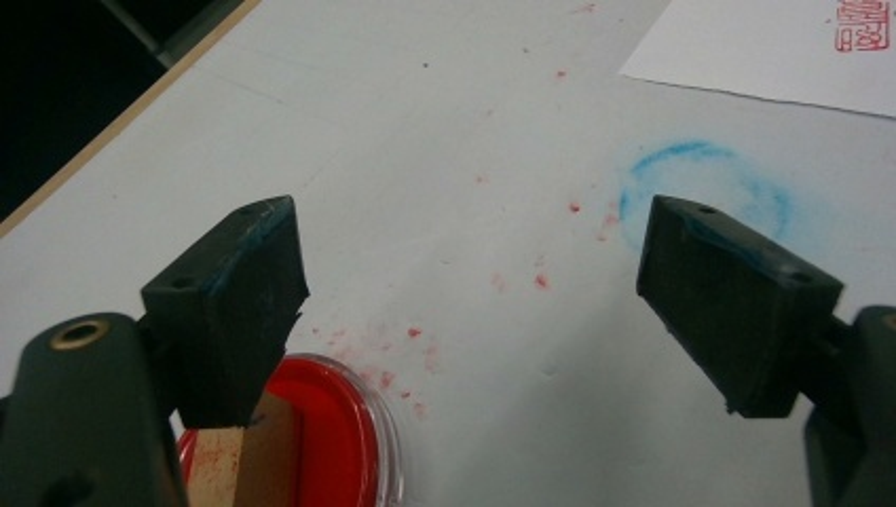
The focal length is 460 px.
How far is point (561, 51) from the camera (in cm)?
20.2
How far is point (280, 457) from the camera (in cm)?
12.5
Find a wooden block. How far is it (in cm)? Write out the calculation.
Position in the image: (244, 472)
Edge pixels: (195, 449), (296, 449)
Apparent size = 296 - 195 = 101 px
Real size ≈ 2.6 cm
Distance from the camera = focal length · real size / apparent size = 460 · 2.6 / 101 = 11.8 cm
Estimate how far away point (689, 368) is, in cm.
11.7
